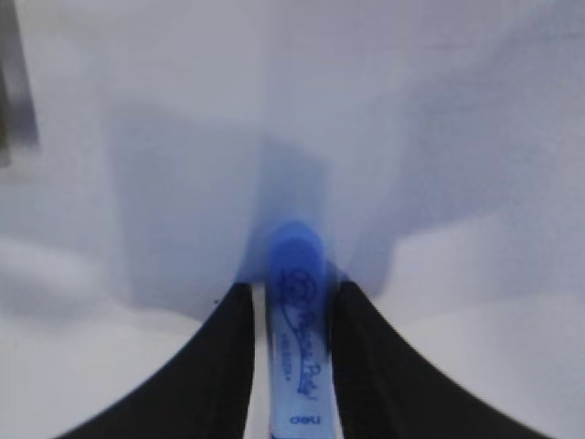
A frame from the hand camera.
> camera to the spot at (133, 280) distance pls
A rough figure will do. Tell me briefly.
I'd estimate 5 in.
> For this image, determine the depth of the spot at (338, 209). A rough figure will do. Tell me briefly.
I'd say 4 in.
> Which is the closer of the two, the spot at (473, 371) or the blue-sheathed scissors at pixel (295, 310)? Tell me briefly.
the blue-sheathed scissors at pixel (295, 310)
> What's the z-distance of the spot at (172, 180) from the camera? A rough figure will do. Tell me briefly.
The spot at (172, 180) sits about 4 in away.
